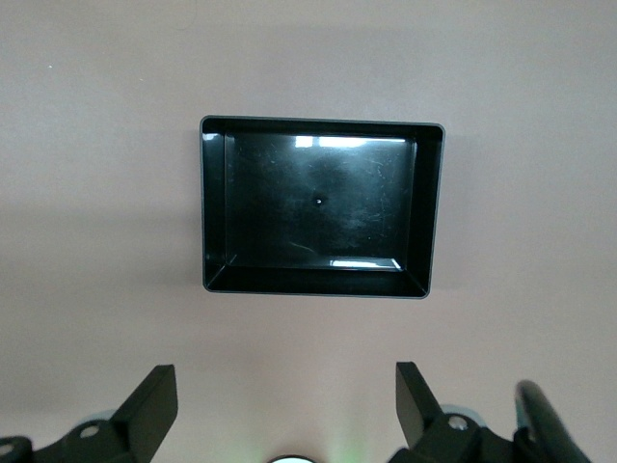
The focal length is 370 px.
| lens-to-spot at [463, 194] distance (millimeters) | 589 |
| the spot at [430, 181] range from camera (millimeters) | 531 |
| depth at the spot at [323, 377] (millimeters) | 655 |
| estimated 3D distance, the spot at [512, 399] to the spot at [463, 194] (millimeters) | 383 |
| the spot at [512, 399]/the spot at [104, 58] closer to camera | spot at [104, 58] |
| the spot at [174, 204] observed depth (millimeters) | 599 |
